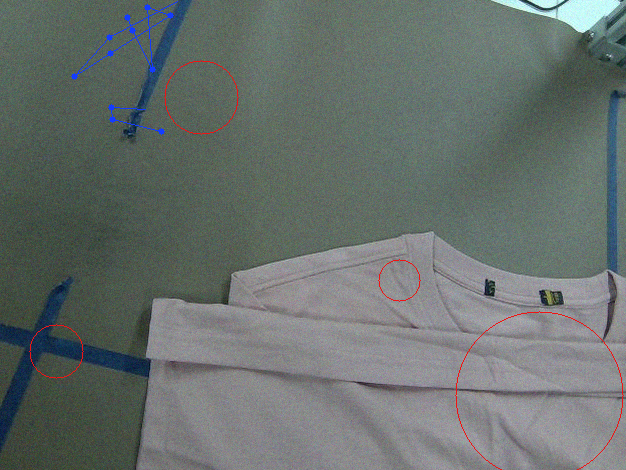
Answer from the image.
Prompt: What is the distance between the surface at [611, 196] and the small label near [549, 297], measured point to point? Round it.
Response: 12 cm.

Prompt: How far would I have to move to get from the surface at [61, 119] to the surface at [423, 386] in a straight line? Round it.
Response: 31 cm.

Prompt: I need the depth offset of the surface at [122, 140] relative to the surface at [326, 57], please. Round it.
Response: -6 cm.

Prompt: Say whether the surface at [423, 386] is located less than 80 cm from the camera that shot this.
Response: Yes.

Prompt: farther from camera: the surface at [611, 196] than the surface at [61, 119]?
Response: Yes.

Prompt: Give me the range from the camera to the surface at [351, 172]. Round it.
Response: 36 cm.

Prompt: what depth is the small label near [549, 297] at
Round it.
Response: 36 cm.

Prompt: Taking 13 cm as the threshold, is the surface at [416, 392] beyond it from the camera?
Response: Yes.

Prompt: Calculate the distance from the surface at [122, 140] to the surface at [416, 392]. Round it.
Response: 27 cm.

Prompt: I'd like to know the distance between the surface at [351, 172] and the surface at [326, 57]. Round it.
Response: 11 cm.

